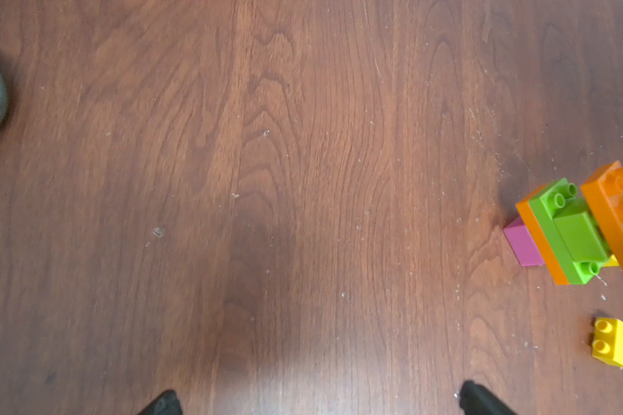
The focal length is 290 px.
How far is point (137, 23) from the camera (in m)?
0.176
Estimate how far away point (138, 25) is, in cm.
17.6
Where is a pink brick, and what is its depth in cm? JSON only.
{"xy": [519, 236], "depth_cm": 22.8}
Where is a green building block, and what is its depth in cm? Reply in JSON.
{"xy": [576, 224], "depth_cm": 19.2}
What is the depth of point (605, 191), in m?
0.176
